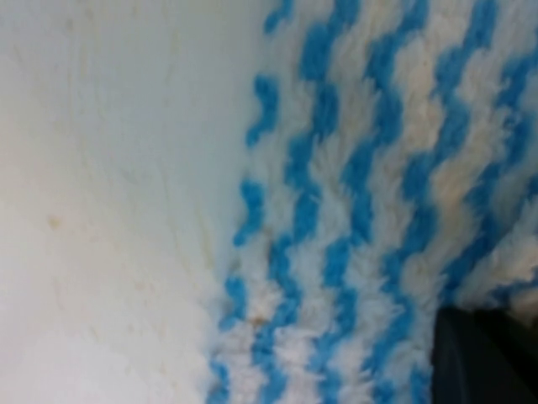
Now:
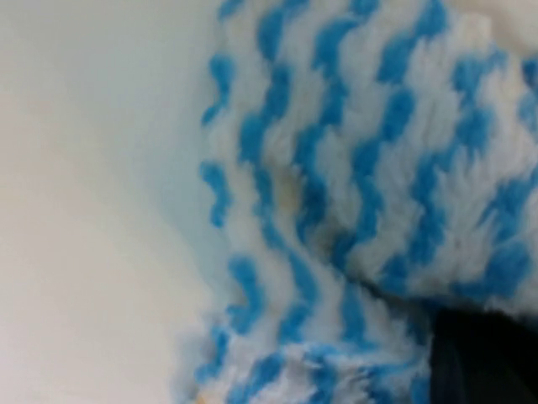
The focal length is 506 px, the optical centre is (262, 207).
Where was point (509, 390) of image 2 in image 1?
on the gripper
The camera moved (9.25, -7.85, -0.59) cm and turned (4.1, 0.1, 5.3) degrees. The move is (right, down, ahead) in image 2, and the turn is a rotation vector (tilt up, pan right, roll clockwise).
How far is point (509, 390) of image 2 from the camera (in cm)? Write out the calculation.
In image 1: it moves with the camera, so can't triangulate
Depth ~ 8.1 cm
